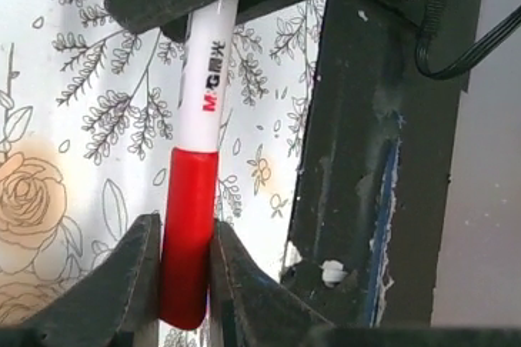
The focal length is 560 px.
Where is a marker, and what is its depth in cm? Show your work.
Location: (207, 50)
Endpoints: (171, 157), (218, 162)
Apparent span = √((218 - 171)² + (162 - 157)²) = 47 px
Physical span ≈ 1.0 cm
Distance = focal length · physical span / apparent span = 560 · 1.0 / 47 = 11.9 cm
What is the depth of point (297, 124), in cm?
23.5
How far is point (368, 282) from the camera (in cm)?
27.1
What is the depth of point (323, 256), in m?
0.252
